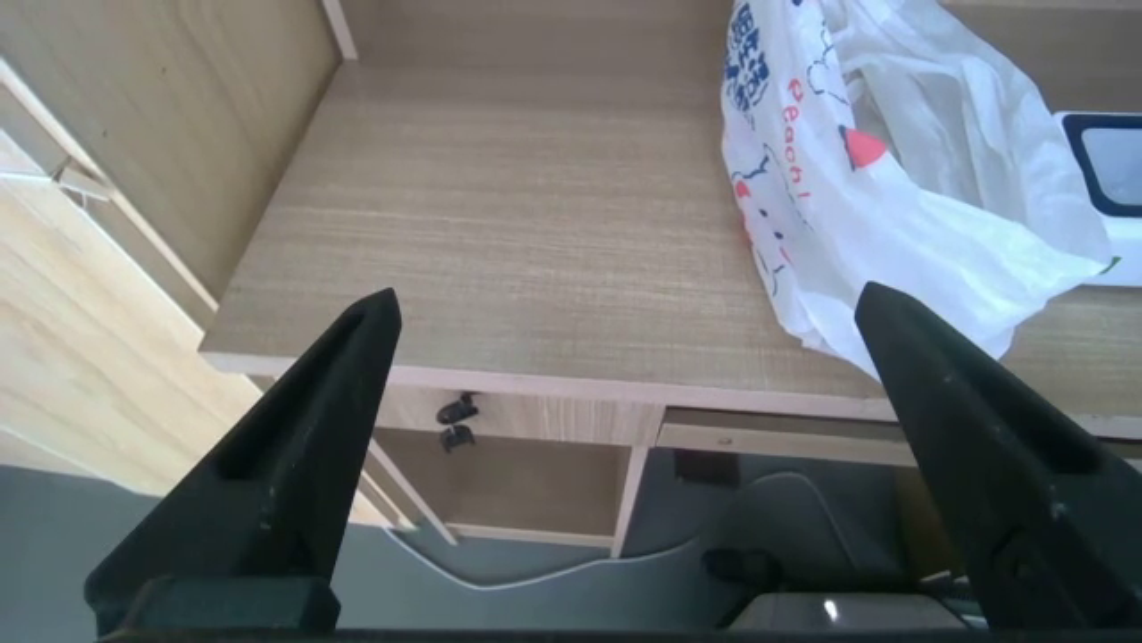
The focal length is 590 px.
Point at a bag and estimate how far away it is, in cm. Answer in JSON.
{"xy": [894, 181], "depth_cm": 27.7}
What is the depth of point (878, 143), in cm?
28.6
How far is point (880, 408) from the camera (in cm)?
35.2
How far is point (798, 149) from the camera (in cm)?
32.9
